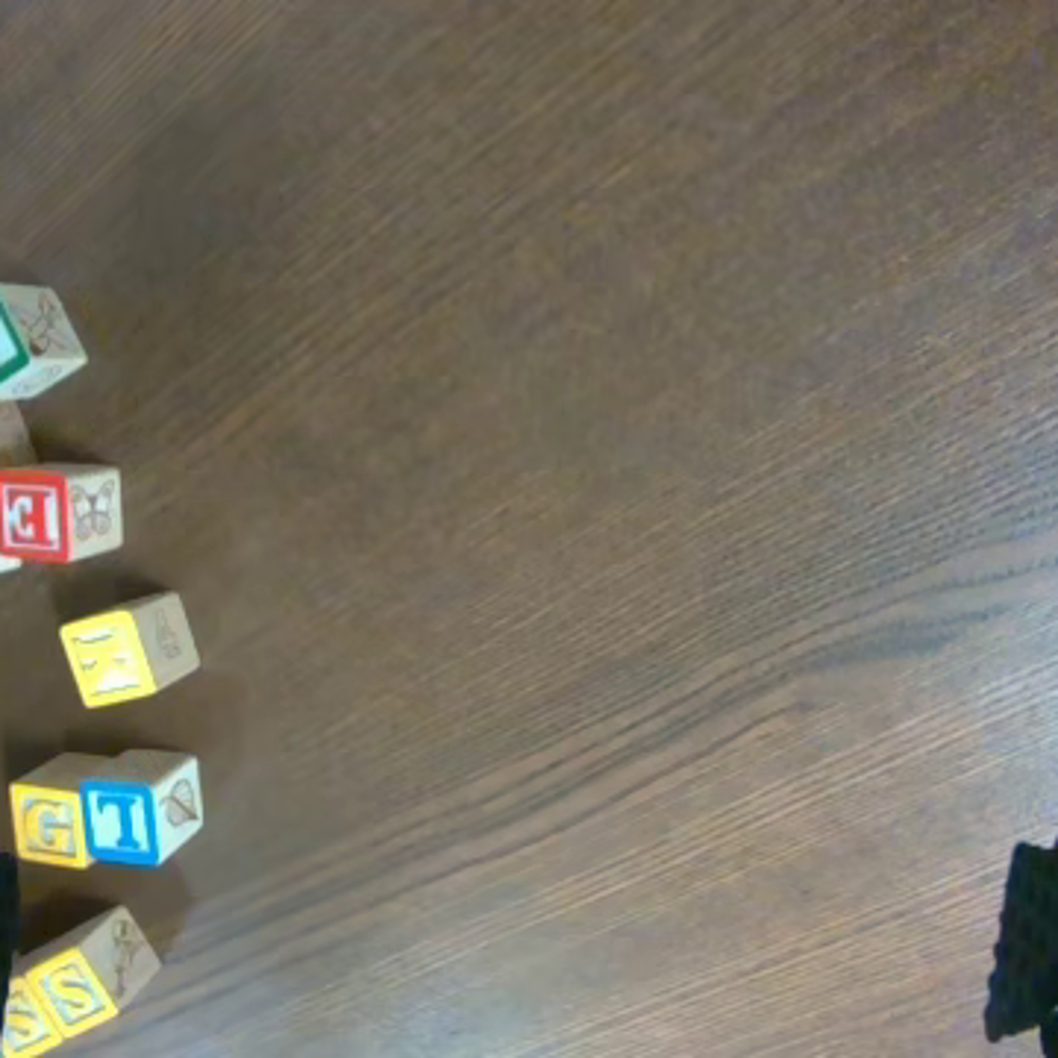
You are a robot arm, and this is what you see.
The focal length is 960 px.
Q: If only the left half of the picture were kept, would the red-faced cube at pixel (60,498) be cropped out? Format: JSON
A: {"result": "no"}
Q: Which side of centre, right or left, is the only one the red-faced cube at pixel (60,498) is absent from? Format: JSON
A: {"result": "right"}
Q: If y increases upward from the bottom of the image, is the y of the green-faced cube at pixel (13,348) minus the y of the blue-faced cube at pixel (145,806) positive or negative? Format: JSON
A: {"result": "positive"}
